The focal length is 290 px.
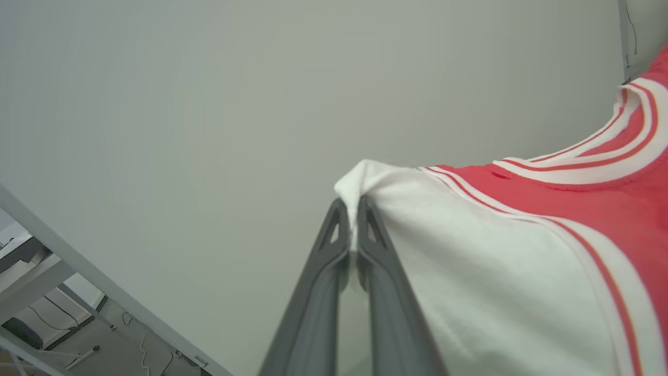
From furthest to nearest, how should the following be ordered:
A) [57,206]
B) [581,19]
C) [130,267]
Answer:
1. [581,19]
2. [130,267]
3. [57,206]

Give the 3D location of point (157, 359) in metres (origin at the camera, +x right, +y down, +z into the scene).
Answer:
(-0.901, 0.879, 1.436)

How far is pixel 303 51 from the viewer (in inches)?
17.35

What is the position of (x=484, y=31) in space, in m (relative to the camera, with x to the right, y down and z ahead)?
(0.278, -0.290, 0.509)

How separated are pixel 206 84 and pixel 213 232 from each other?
240 mm

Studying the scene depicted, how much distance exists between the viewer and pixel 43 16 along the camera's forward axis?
0.343 metres

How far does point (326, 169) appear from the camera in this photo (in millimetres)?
509

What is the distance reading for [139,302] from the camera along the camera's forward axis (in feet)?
1.615

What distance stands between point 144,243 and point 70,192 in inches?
4.98

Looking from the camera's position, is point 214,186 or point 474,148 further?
point 474,148

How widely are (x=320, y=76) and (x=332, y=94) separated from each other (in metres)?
0.035

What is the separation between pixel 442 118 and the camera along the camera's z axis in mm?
540

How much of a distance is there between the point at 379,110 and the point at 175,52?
32.4 cm

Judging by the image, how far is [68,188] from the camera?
411 mm

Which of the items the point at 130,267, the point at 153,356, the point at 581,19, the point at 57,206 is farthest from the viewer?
the point at 153,356

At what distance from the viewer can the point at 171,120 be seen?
0.422 metres

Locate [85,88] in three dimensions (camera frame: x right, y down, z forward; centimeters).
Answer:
(-33.9, -13.6, 38.1)

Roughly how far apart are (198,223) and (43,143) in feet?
0.765

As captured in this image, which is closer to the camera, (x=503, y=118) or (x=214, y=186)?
(x=214, y=186)

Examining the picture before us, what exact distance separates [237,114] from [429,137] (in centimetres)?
34.9

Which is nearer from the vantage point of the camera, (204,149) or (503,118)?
(204,149)

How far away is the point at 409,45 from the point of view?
481mm

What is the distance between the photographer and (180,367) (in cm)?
129.4
